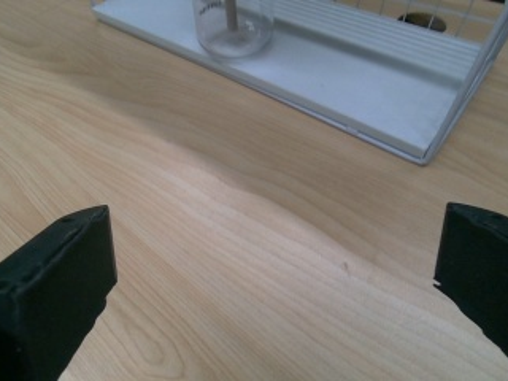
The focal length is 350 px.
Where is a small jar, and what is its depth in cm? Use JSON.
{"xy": [232, 21], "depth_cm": 28.4}
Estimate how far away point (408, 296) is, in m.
0.20
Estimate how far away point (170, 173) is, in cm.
25.9
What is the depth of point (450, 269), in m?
0.09
